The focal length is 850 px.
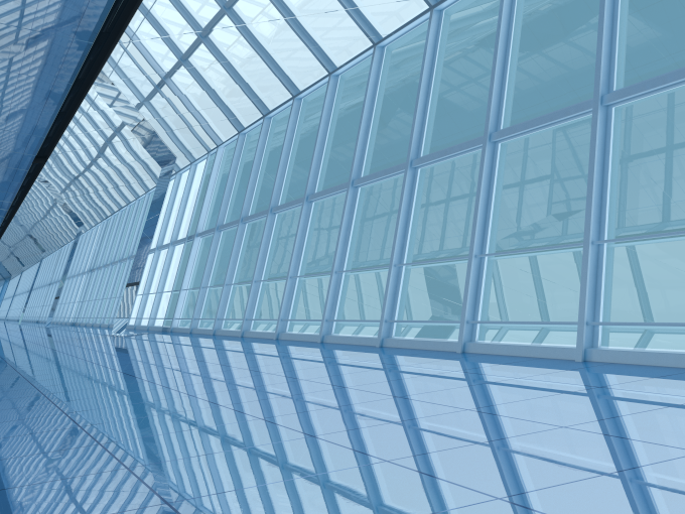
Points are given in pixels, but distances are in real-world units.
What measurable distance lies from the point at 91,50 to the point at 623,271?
39113mm

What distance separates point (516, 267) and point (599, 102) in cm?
3304

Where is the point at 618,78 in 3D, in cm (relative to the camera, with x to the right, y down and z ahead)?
(1558, -966, 4716)

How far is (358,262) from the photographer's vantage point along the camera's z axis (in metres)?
33.8

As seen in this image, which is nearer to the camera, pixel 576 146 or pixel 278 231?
pixel 278 231

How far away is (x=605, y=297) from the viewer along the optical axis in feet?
145

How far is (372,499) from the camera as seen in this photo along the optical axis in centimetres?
373

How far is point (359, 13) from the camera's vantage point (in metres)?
11.1

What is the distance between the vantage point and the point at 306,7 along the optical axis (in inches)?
395

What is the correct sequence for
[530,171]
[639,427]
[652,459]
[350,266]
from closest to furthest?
1. [652,459]
2. [639,427]
3. [350,266]
4. [530,171]

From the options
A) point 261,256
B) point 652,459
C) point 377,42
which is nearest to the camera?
point 652,459

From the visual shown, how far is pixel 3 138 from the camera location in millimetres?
15390

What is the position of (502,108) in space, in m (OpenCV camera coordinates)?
(1.86, -1.66, 9.86)

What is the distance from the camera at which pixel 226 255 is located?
35580 millimetres

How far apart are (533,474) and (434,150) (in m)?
35.2

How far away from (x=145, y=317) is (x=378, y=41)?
38.1ft

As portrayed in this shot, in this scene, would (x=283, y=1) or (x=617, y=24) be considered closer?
(x=617, y=24)

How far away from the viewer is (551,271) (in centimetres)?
4210

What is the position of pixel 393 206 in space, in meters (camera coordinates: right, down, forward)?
(2.07, -2.02, 35.73)

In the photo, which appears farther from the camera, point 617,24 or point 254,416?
point 617,24

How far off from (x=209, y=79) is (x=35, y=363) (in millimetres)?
5256

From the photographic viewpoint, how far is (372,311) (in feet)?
111

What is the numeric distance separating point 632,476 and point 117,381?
23.9 ft
